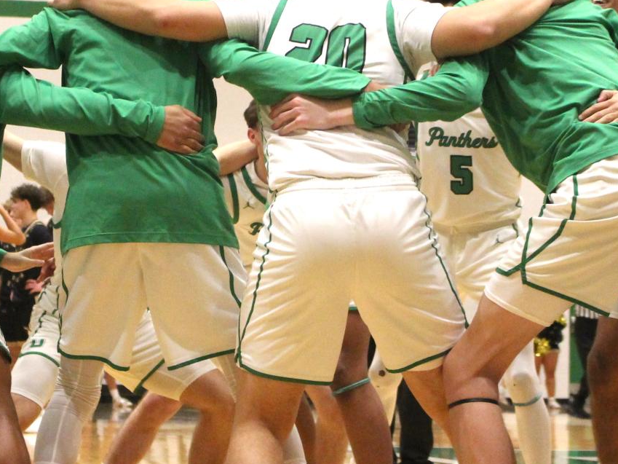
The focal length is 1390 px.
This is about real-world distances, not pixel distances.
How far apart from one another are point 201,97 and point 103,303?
2.22ft

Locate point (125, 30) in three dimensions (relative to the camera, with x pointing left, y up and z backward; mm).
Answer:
(515, 564, -3886)

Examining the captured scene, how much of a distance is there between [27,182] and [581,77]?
11.7 m

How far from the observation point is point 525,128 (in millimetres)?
3852

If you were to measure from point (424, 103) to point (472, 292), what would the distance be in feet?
7.19

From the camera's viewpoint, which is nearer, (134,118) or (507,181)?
(134,118)

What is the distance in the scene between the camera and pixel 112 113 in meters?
3.68

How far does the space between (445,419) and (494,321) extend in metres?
0.35

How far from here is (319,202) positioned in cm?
356

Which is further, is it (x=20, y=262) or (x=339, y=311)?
(x=20, y=262)

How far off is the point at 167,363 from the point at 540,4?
4.63 feet

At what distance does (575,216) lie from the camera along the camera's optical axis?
3.56 metres

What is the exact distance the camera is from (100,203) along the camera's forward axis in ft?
12.3

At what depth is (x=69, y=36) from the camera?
12.7 feet

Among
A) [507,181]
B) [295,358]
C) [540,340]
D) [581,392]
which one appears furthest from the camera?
[581,392]

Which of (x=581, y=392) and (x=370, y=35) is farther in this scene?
(x=581, y=392)

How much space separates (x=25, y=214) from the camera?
9.47 m

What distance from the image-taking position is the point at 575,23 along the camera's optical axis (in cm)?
389

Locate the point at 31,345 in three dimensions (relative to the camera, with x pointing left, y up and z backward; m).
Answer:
(1.08, -0.44, -5.36)

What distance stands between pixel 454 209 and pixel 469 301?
1.88 ft

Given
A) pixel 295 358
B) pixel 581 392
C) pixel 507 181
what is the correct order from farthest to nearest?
1. pixel 581 392
2. pixel 507 181
3. pixel 295 358

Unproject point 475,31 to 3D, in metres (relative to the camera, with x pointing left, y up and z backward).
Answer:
(-0.44, 0.53, -3.73)

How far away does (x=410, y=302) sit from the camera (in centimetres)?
364
